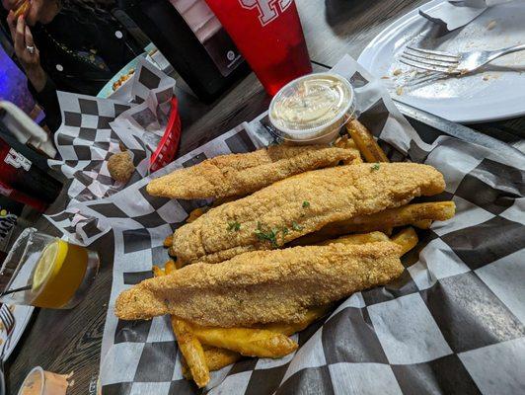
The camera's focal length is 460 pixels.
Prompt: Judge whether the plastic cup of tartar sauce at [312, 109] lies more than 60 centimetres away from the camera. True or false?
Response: false

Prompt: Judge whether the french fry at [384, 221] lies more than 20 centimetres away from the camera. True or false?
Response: true

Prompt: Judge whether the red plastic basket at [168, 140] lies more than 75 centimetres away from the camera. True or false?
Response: false

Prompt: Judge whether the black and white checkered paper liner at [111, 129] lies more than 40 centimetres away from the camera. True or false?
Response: true

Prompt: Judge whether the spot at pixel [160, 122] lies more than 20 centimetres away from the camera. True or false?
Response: true

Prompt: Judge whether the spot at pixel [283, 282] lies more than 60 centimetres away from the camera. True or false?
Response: false

